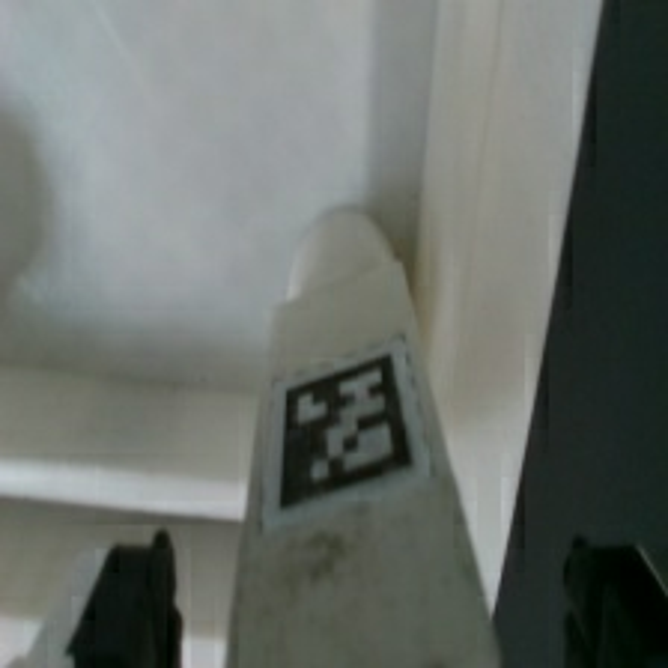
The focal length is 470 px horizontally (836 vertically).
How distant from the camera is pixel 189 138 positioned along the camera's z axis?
12.3 cm

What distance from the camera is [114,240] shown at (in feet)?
0.42

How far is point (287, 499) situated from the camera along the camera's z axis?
7.0 cm

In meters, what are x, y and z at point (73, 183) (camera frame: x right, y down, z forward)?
(-0.070, -0.021, 0.124)

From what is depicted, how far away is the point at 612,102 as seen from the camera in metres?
0.13

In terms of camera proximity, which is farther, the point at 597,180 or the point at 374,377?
the point at 597,180

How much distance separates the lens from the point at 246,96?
12.0 centimetres

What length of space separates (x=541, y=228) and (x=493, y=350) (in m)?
0.02

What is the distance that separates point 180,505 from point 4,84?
0.07 m

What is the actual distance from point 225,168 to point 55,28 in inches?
1.72

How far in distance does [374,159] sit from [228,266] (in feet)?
0.14

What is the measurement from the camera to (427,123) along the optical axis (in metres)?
0.12

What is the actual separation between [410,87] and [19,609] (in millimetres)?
139

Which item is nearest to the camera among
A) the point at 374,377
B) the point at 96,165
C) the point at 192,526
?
the point at 374,377

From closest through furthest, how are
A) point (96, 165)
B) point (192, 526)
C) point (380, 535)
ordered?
point (380, 535) < point (96, 165) < point (192, 526)

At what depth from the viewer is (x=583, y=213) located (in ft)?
0.44

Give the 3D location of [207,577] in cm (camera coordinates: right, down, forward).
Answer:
(-4.0, 4.3, 14.4)

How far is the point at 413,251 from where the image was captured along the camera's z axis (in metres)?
0.13

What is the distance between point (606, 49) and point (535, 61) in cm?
4.3

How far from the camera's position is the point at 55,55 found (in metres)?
0.12

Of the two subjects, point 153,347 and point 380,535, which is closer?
point 380,535

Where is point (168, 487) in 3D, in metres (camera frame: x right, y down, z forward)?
(-0.044, 0.023, 0.123)

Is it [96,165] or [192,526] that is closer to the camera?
[96,165]
